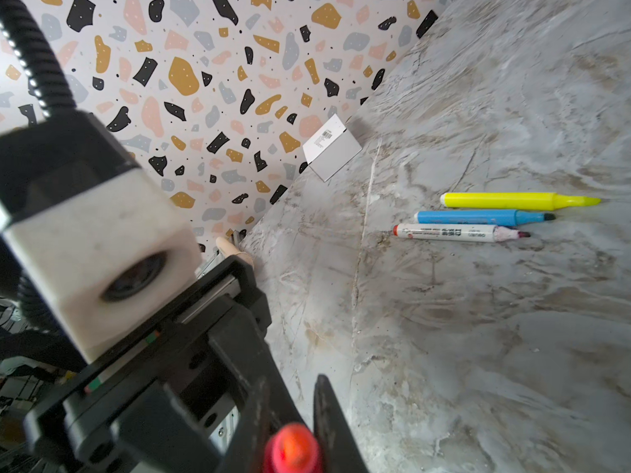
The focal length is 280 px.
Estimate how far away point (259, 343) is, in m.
0.12
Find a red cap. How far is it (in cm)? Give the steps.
Position in the image: (293, 464)
Endpoints: (265, 452), (319, 452)
Span in the image = 319 - 265 = 54 px
Real span: about 1.2 cm
Depth = focal length * real span / span in the image = 280 * 1.2 / 54 = 6.2 cm
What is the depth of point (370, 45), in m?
0.63
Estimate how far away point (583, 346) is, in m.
0.19
